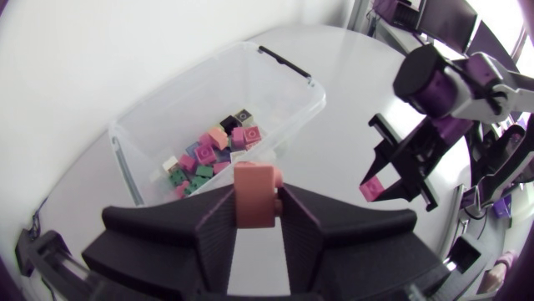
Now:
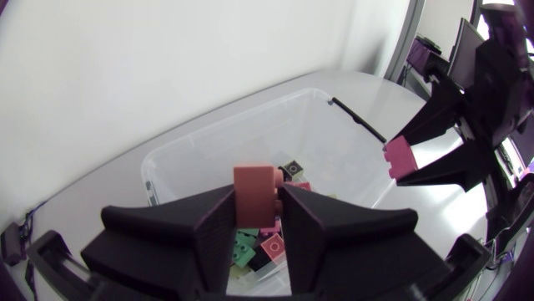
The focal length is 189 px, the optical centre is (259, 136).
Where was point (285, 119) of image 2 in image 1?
[221, 72]
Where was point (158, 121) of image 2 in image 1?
[128, 97]
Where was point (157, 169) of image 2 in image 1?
[120, 127]
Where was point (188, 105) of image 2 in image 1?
[152, 77]
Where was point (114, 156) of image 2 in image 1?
[97, 136]
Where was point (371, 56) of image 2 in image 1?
[336, 8]
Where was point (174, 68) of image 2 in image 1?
[134, 48]
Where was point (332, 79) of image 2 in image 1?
[289, 33]
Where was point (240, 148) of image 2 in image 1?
[185, 101]
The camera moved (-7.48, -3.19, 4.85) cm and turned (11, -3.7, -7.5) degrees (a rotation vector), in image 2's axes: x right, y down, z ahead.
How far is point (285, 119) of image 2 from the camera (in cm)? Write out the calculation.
In image 1: (221, 72)
Lens distortion: small
Corrected for the turn = (221, 72) rotated by (-11, 3.7, 7.5) degrees = (241, 107)
Parallax in x = 241 - 285 = -44 px
Pixels from centre = 241 - 259 = -18 px
Depth = (focal length * move right - pixels from centre * move ahead) / parallax = (189 * (-7.48) - (-18) * 4.85) / (-44) = (-1413.72 - (-87.3)) / (-44) = -1326.42 / (-44) = 30.1 cm
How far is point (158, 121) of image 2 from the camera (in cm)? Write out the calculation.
In image 1: (128, 97)
Lens distortion: too large to triangulate
Estimated depth: about 43.5 cm
